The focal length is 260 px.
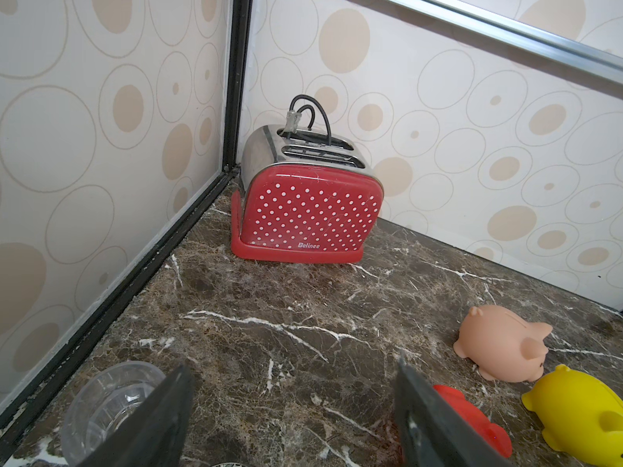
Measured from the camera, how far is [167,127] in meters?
0.441

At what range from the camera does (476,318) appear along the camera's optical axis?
1.554 feet

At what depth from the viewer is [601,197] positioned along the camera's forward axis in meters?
0.658

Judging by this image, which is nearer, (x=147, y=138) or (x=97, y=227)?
(x=97, y=227)

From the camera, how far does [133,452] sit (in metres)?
0.059

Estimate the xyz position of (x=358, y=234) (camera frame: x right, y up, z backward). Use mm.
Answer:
(89, -3, -514)

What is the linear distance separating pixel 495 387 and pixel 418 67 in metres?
0.588

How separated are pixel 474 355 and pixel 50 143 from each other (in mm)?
657

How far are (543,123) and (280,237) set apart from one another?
0.604m

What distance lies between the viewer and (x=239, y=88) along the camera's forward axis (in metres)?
0.620

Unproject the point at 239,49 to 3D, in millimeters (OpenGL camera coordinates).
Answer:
(-163, 384, -572)

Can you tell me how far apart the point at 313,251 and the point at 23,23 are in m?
0.441

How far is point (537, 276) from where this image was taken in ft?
2.644

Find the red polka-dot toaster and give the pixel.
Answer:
[309, 210]

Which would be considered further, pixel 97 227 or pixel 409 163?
pixel 409 163

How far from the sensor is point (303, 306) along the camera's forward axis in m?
0.464

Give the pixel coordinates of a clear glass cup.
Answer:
(112, 400)

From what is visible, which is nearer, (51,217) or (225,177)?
(51,217)

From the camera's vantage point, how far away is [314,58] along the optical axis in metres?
0.582
